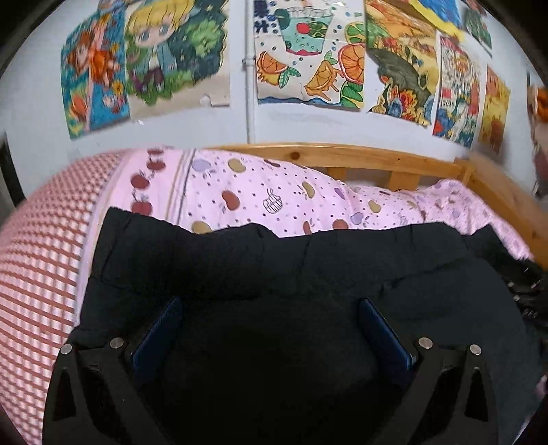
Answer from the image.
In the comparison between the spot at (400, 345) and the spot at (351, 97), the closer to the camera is the spot at (400, 345).
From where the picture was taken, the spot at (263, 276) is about 12.7 cm away.
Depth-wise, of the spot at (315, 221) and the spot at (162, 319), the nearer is the spot at (162, 319).
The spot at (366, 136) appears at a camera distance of 47.0 cm.
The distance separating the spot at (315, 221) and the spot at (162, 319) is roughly 16.9 cm.
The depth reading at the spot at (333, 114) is 43.3 cm.
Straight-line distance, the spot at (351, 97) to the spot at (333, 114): 6.9 cm.
